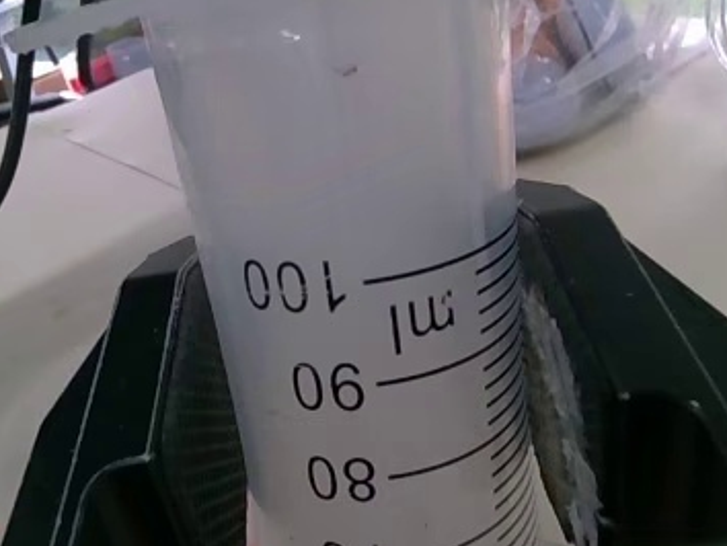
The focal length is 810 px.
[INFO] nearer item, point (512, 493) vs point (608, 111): Point (512, 493).
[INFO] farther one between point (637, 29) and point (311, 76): Point (637, 29).
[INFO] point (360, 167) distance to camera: 7.0cm.
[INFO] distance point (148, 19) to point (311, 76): 1.6cm.
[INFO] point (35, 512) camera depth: 6.0cm.
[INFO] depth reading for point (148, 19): 6.8cm.
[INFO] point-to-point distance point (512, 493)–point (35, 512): 4.9cm.
